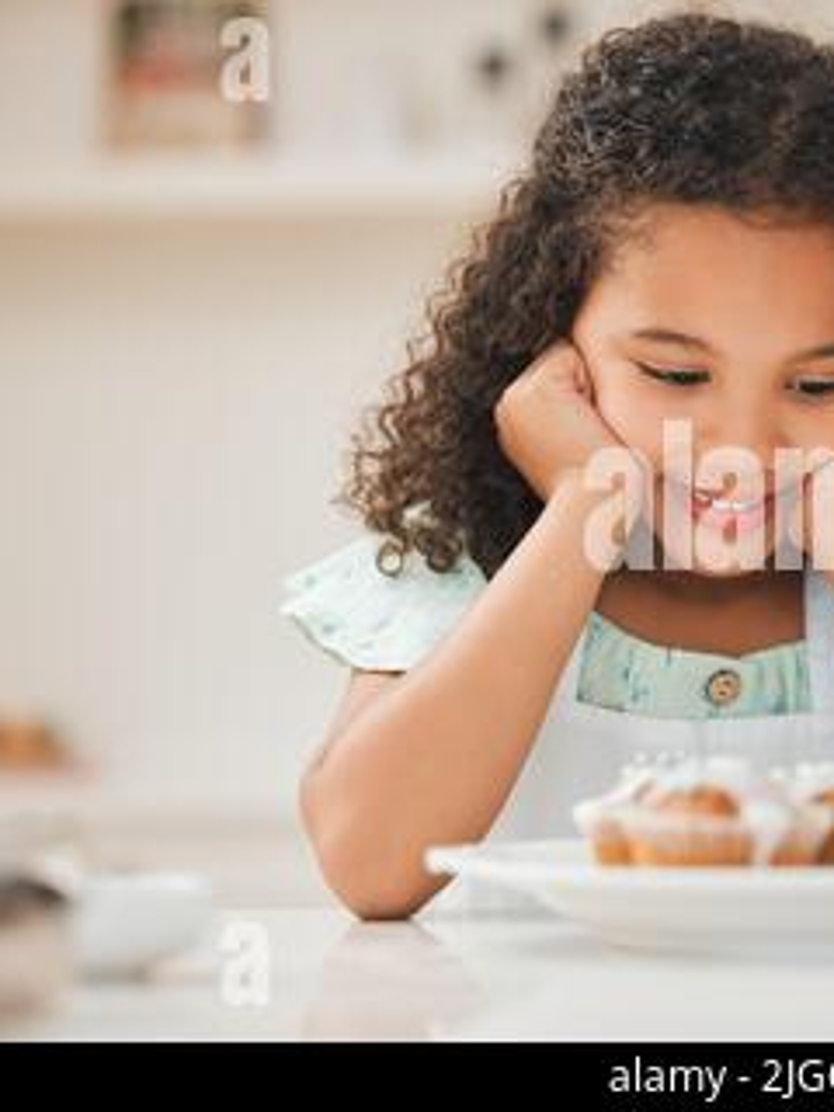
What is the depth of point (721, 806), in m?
1.080
